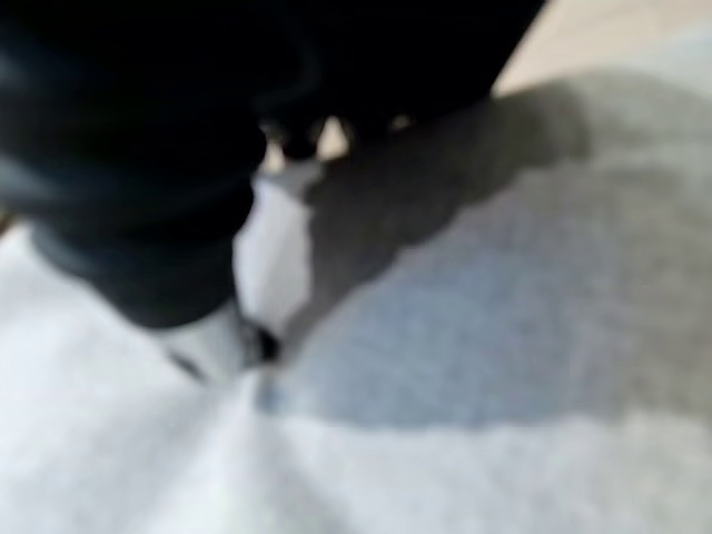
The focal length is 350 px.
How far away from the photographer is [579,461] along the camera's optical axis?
8.8 cm

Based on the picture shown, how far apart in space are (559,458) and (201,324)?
0.312ft

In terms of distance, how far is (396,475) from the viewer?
0.096 meters

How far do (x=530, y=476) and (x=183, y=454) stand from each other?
102mm

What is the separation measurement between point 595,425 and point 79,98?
12.3cm

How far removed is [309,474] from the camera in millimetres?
99

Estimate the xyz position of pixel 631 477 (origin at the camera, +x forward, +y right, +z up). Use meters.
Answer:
(0.084, 0.071, -0.047)

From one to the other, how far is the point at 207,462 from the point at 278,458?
0.080 ft

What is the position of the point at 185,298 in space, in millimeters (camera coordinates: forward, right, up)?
(75, -33, -3)

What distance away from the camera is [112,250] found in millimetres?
62

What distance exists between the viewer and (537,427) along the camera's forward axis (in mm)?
91

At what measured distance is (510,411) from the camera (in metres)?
0.097

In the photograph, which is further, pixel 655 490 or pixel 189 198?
pixel 655 490

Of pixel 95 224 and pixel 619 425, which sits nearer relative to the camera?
pixel 95 224

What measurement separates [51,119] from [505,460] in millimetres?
114

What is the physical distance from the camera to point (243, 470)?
103 millimetres

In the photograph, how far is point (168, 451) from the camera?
11.5 centimetres

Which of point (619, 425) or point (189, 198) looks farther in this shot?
point (619, 425)

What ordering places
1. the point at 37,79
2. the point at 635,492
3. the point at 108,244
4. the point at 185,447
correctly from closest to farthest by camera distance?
the point at 37,79
the point at 108,244
the point at 635,492
the point at 185,447

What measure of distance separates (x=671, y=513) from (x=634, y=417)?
0.023m

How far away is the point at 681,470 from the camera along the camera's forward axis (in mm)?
86

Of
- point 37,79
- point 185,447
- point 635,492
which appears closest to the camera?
point 37,79

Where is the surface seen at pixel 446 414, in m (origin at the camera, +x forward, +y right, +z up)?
(0.100, 0.030, -0.037)
